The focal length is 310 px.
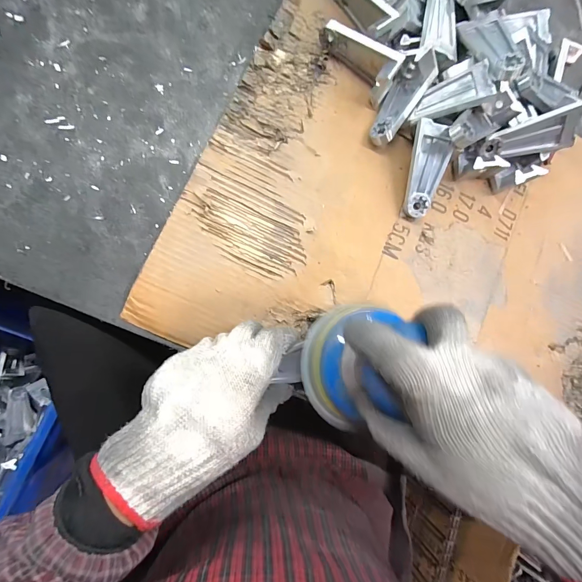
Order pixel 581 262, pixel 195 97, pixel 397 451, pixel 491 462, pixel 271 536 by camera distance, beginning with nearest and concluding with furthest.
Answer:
pixel 491 462, pixel 397 451, pixel 271 536, pixel 195 97, pixel 581 262

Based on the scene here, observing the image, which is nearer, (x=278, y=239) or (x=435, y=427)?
(x=435, y=427)

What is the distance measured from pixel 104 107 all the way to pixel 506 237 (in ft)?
1.50

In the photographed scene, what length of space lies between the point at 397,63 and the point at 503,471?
0.35 meters

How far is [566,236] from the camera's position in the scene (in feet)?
1.23

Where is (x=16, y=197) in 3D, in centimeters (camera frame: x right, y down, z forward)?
(-25.3, -8.6, 28.6)

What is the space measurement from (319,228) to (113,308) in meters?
0.22

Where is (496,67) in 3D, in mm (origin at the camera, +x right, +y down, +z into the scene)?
(199, -216, 300)

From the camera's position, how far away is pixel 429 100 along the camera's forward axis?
32.8 cm

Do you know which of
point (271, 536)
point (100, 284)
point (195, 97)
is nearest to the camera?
point (271, 536)

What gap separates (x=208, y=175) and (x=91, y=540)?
11.62 inches

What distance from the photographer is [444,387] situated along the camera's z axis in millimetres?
190

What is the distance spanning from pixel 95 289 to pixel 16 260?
72 millimetres

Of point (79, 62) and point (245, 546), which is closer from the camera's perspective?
point (245, 546)

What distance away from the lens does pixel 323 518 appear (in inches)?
11.56

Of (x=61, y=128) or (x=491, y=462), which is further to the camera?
(x=61, y=128)

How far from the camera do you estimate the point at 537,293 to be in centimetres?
36.4

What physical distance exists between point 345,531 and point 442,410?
0.606 feet

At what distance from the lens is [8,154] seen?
0.29 meters

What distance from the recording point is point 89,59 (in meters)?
0.31

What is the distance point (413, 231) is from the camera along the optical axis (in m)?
0.34

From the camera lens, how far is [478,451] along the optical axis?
178 millimetres

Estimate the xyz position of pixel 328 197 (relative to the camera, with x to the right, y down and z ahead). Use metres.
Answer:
(0.040, -0.099, 0.329)
